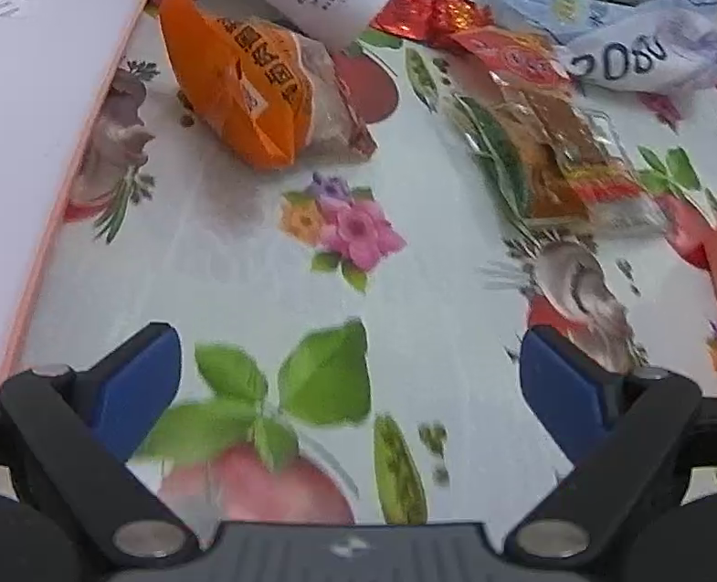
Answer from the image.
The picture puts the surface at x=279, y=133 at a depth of 27.1 cm.
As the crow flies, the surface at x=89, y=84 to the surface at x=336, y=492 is 20.4 cm.
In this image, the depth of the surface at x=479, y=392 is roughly 27.9 cm.
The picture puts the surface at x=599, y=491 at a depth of 7.2 cm.
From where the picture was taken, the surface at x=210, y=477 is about 21.4 cm away.
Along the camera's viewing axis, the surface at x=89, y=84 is 28.2 cm out.
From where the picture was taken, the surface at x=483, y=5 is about 44.0 cm away.
